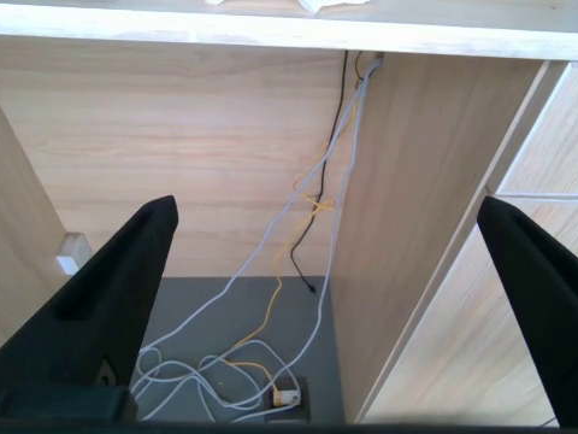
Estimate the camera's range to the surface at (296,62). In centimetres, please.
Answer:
80.2 cm
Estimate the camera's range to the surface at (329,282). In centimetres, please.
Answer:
126.6 cm
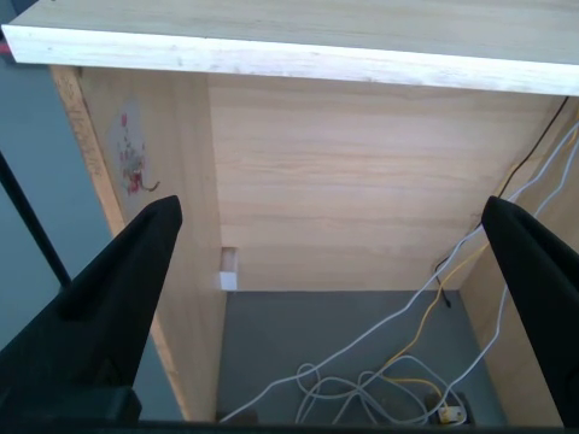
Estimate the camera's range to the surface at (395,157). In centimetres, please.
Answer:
89.9 cm
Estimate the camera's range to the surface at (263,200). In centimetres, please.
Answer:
96.7 cm
